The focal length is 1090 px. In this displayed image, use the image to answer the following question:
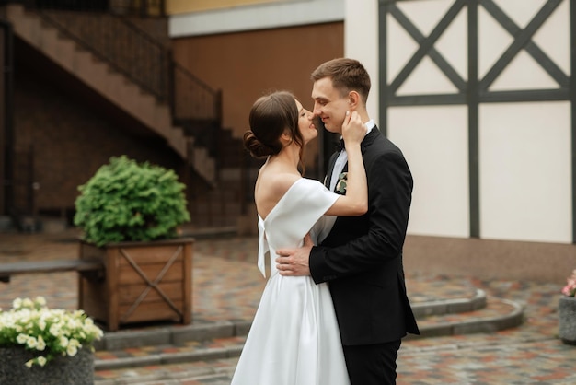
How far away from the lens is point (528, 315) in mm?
9750

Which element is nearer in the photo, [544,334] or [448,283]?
[544,334]

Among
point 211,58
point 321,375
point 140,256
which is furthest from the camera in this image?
point 211,58

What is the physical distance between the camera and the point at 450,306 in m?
9.55

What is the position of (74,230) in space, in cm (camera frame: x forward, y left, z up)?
(1814, 356, -64)

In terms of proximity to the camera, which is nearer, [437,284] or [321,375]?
[321,375]

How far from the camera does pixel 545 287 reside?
11.2m

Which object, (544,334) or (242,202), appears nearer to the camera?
(544,334)

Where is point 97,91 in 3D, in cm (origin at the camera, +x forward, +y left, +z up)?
(1969, 344, 183)

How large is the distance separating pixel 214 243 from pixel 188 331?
7.58 meters

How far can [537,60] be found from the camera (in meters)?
11.5

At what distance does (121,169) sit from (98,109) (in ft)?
41.9

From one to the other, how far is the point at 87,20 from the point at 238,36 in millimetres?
2935

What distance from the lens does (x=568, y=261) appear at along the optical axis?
1128cm

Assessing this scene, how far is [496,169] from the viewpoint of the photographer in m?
11.8

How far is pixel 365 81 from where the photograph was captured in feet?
12.4

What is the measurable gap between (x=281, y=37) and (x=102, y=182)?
11670 mm

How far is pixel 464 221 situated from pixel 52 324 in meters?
6.84

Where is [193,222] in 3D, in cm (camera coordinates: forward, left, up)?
(1898, 165, -52)

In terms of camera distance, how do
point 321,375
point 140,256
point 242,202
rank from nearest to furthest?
1. point 321,375
2. point 140,256
3. point 242,202

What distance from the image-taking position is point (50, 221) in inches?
717

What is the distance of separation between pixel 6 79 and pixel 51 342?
13.0m

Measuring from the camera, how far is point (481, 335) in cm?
896
